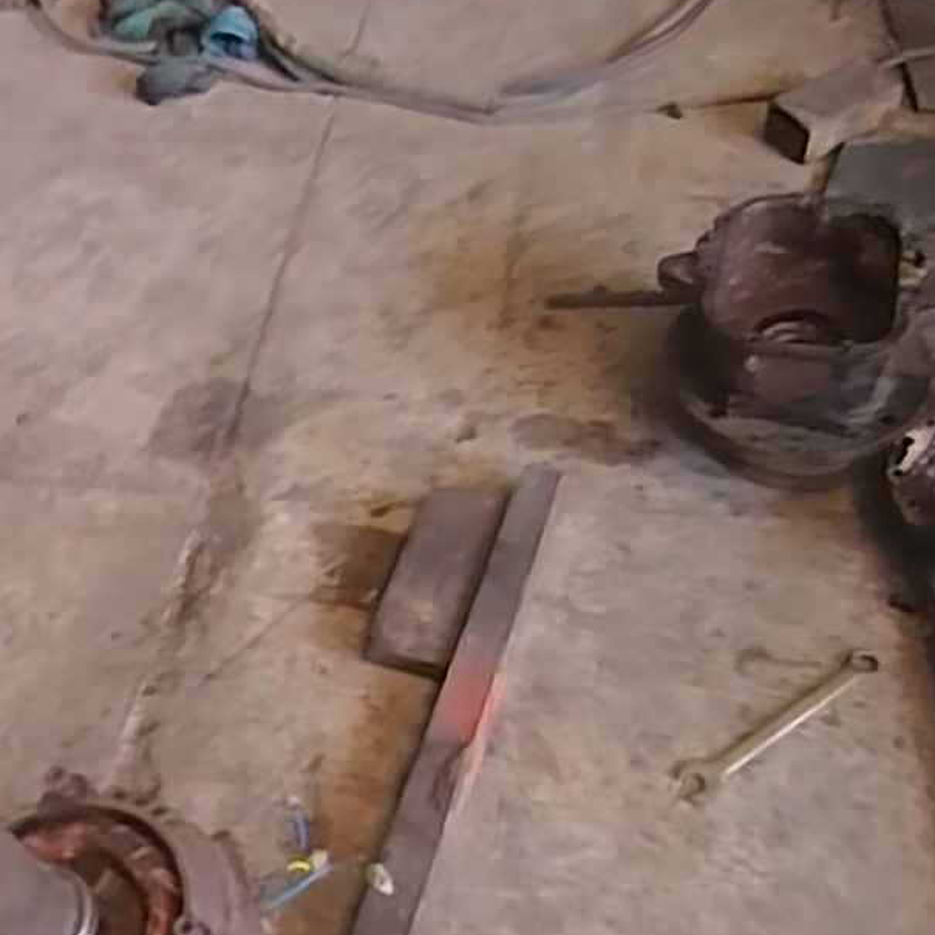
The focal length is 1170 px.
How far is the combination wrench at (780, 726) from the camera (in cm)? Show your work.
Edge pixels: (677, 791), (879, 660)
Physical size across the view ≈ 24.4 cm
Size in the image = √((879 − 677)² + (791 − 660)²) = 241 px
Depth = focal length × physical size / size in the image = 1170 × 24.4 / 241 = 118.5 cm
